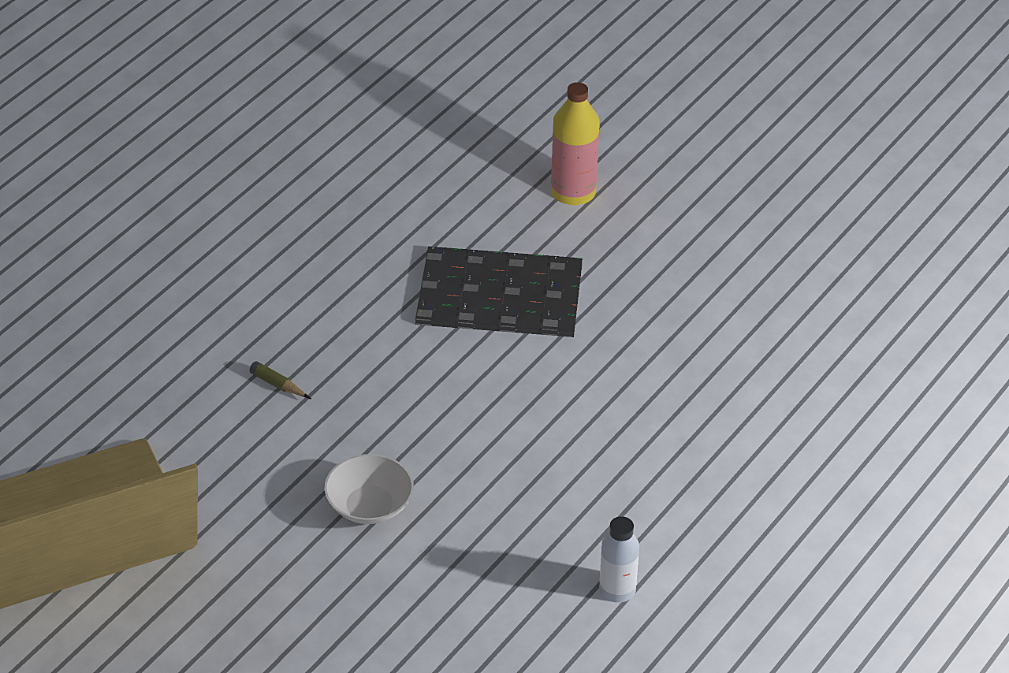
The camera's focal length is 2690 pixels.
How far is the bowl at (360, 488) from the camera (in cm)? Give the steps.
Actual size ≈ 11.6 cm
Edge pixels: (325, 488), (413, 488)
Apparent size = 413 - 325 = 88 px
Depth = focal length * actual size / apparent size = 2690 * 11.6 / 88 = 354.6 cm
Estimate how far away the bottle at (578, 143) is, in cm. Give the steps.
Actual size ≈ 6.5 cm
Edge pixels: (553, 142), (598, 144)
Apparent size = sqrt((598 - 553)^2 + (144 - 142)^2) = 45 px
Depth = focal length * actual size / apparent size = 2690 * 6.5 / 45 = 388.6 cm
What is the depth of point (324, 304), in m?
3.811
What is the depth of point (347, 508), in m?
3.527
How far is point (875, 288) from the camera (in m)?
3.851
